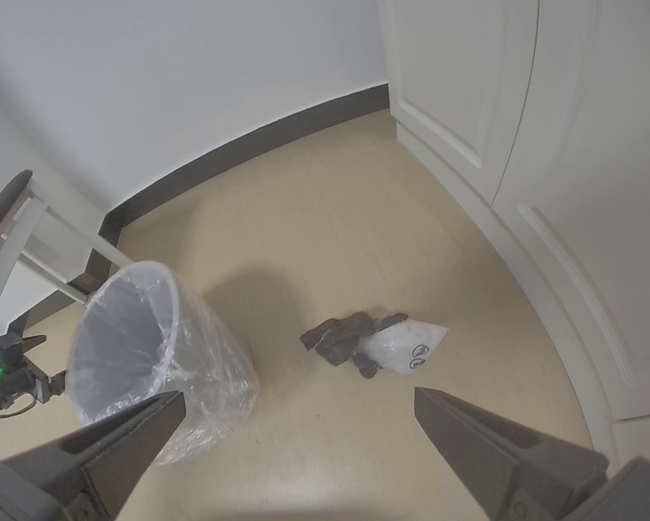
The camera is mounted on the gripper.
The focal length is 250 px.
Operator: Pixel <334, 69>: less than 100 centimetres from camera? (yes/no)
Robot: Yes
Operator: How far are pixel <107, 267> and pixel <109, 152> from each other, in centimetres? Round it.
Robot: Taking depth into account, pixel <107, 267> and pixel <109, 152> are 41 centimetres apart.
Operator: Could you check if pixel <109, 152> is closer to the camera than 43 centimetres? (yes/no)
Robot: No
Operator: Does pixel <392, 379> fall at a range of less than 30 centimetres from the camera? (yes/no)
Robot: No
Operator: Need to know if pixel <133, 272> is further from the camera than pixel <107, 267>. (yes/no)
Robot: No
